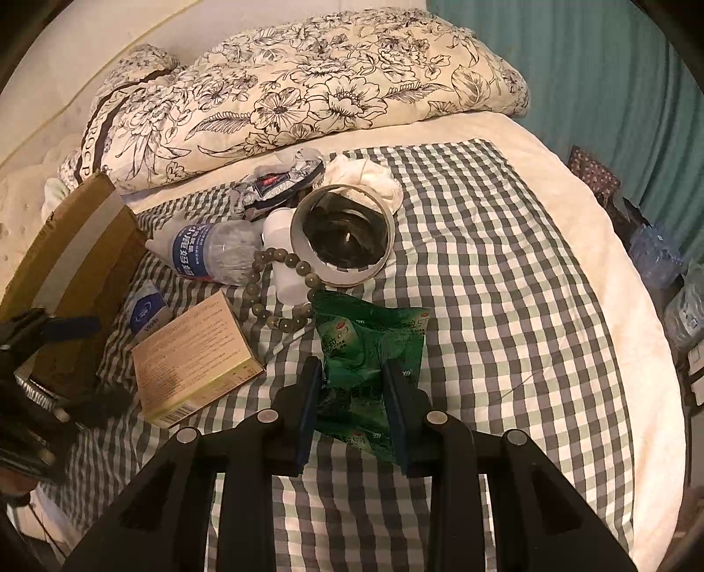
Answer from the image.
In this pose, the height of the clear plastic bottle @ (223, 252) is 5 centimetres.
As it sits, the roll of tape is 3 centimetres tall.
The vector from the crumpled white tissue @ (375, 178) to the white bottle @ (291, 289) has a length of 14 centimetres.
